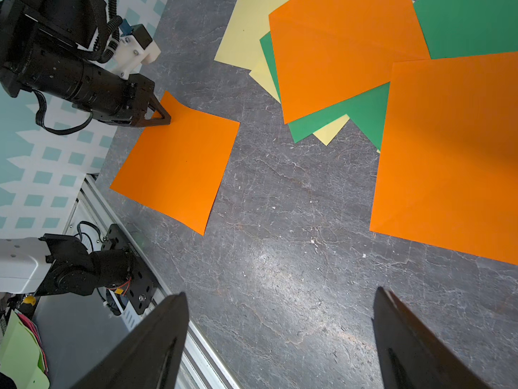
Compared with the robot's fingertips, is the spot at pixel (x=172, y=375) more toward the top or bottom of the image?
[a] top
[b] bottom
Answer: b
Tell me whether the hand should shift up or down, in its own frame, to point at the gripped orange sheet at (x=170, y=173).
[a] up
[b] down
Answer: b
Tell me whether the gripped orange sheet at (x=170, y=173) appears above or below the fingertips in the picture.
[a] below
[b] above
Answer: b
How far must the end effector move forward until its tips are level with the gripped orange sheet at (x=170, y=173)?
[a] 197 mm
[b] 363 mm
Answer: b
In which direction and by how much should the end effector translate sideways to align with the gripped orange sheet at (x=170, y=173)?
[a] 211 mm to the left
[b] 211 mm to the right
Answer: a
